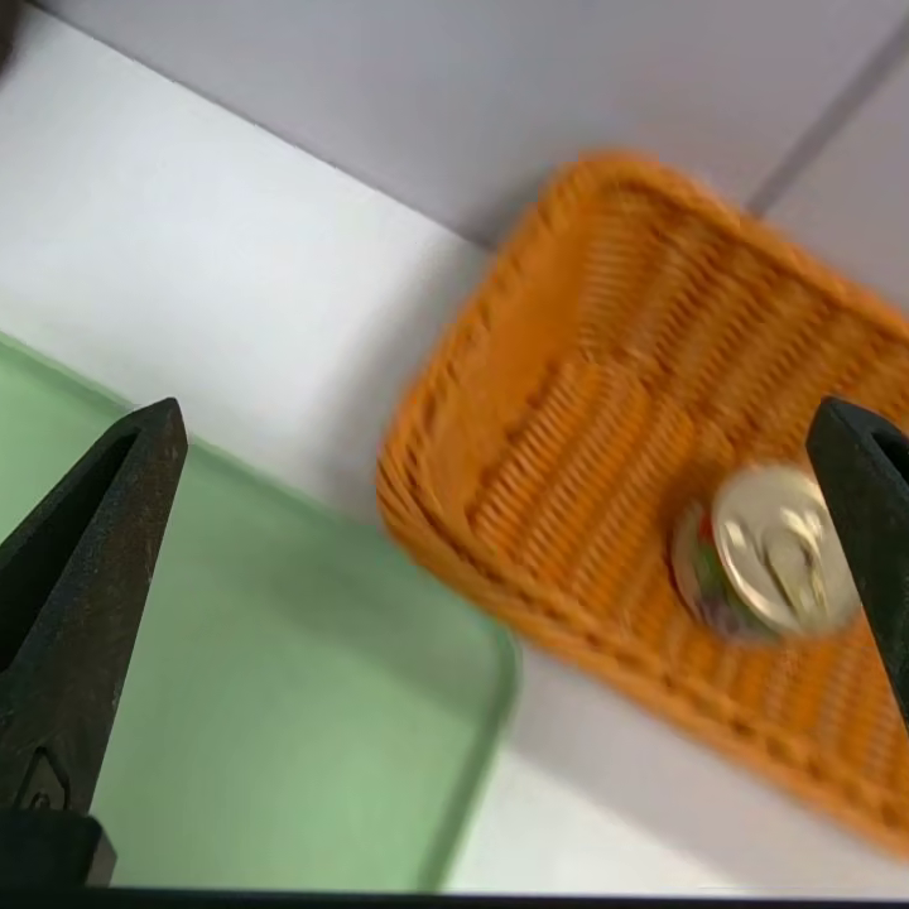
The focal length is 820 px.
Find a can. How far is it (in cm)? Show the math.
Location: (755, 551)
Edge pixels: (728, 480), (785, 638)
Span in pixels = √((785 - 728)² + (638 - 480)²) = 168 px
Real span ≈ 6.1 cm
Distance from the camera = focal length × real span / span in pixels = 820 × 6.1 / 168 = 29.8 cm
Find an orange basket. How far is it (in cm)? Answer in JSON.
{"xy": [649, 349], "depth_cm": 36.5}
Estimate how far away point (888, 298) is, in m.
0.334
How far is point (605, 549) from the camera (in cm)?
33.4
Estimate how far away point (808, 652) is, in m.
0.338
